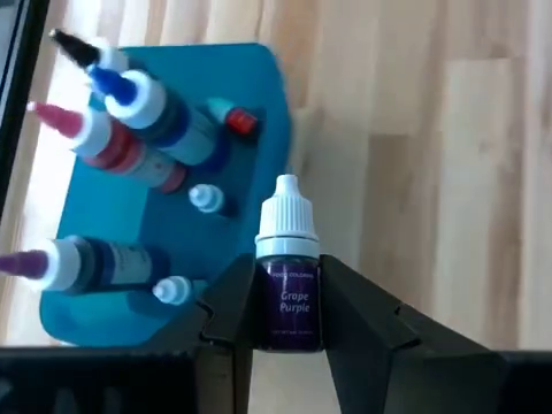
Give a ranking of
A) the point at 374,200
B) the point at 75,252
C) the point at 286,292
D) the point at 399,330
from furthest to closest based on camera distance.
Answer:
the point at 374,200 > the point at 75,252 > the point at 286,292 > the point at 399,330

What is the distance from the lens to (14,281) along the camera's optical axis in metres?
0.317

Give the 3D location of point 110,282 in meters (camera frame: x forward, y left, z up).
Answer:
(0.216, 0.098, -0.045)

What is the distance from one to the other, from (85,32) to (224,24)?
0.149 m

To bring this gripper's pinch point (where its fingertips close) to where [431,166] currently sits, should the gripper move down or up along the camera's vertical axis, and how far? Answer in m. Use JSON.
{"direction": "up", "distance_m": 0.045}

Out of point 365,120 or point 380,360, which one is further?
point 365,120

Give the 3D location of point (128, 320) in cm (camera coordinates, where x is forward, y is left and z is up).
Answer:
(23.9, 9.7, -7.4)

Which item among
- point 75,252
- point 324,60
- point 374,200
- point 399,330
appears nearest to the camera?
point 399,330

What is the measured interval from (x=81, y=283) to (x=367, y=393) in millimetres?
175

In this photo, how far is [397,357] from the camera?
2.40 inches

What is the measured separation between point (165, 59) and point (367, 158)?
0.477ft

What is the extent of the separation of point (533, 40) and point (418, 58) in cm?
6.4

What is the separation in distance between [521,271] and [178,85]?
0.774 feet

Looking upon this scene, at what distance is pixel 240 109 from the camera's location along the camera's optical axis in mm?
258

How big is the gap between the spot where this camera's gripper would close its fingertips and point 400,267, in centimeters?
13.7

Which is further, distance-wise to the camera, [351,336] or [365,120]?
[365,120]

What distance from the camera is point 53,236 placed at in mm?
312

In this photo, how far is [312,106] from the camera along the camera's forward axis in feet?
0.863

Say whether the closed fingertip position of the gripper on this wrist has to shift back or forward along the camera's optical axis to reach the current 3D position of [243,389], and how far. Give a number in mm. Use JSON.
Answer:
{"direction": "back", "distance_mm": 36}

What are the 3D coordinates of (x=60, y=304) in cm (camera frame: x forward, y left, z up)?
(23.2, 13.9, -6.2)

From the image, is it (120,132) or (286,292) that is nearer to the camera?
(286,292)

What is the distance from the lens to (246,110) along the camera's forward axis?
259mm

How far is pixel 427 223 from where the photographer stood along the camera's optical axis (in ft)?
0.744

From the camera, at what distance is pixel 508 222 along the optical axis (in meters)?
0.214

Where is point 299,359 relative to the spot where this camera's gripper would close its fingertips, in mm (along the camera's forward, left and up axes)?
(125, -9, -76)

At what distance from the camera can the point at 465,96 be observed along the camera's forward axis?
0.234 metres

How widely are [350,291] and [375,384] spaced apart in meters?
0.020
